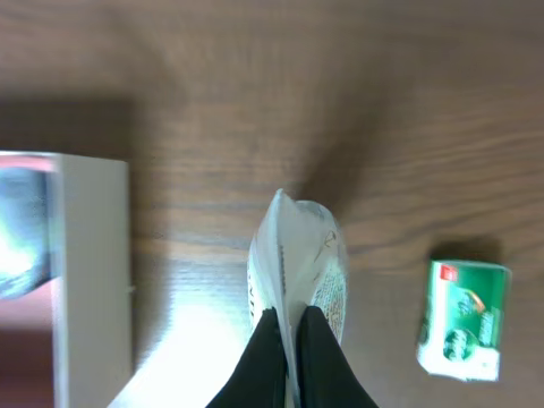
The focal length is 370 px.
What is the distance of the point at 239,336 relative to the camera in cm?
31.5

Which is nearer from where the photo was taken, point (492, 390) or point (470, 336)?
point (470, 336)

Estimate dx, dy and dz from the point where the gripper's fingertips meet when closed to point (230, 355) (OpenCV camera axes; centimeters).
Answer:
(-4.0, 9.5, 22.2)

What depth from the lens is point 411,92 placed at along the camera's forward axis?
290mm

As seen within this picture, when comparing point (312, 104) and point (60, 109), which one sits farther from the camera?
point (60, 109)

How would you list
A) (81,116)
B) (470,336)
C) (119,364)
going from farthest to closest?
(81,116) > (119,364) > (470,336)

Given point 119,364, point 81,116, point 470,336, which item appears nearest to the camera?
point 470,336

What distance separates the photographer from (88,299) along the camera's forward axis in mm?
259

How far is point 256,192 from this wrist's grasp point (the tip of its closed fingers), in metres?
0.217

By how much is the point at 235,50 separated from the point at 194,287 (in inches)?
7.89

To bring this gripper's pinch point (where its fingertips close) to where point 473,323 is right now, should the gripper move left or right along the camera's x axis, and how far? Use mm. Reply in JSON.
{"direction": "right", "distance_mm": 145}

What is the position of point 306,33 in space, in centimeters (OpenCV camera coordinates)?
(2.8, -13.9, 29.6)

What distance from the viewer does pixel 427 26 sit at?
0.940 feet

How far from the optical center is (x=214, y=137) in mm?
308

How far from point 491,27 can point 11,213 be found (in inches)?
14.09

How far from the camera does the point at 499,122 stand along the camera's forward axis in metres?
0.285

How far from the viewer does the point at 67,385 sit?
0.769ft

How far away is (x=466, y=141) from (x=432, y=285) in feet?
0.390

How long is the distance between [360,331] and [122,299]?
0.197 meters

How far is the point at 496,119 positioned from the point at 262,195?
0.656ft

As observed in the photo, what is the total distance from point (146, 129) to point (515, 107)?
302 mm

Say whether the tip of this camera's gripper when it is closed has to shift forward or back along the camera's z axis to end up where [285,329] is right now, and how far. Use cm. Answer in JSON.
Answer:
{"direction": "back", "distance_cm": 1.8}

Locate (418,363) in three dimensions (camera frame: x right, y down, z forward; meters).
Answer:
(0.123, 0.133, 0.301)

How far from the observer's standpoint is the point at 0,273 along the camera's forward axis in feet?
0.698

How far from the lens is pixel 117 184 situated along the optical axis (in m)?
0.299

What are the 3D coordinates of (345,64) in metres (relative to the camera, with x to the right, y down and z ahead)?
(0.060, -0.114, 0.294)

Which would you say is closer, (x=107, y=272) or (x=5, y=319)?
(x=107, y=272)
